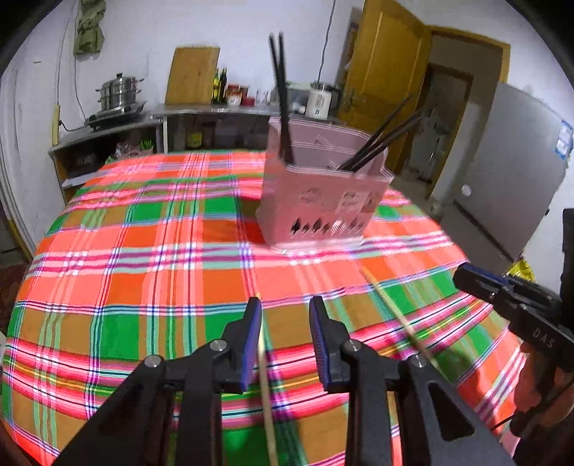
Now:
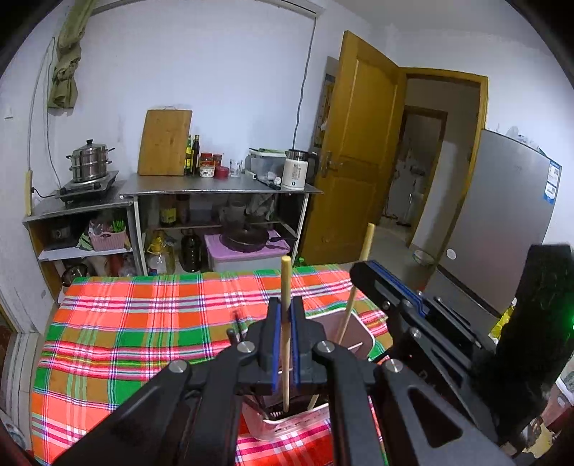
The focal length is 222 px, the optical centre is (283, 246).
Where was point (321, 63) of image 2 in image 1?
[346, 13]
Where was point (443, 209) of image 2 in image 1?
[464, 166]
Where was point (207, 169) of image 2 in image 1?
[234, 97]
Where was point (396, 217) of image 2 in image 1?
[418, 170]
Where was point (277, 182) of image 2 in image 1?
[301, 110]
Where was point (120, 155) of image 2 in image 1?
[148, 89]
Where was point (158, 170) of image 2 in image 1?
[185, 100]
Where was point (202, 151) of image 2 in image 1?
[229, 83]
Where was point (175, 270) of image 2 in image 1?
hidden
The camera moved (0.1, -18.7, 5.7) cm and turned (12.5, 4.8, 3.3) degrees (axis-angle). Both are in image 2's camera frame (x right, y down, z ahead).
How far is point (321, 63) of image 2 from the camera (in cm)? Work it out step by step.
Match in image 1: (346, 13)
Lens distortion: too large to triangulate
Depth by eye: about 130.5 cm
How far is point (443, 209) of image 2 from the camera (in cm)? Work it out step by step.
Match in image 1: (464, 166)
Lens distortion: too large to triangulate
Depth by eye: about 223.6 cm
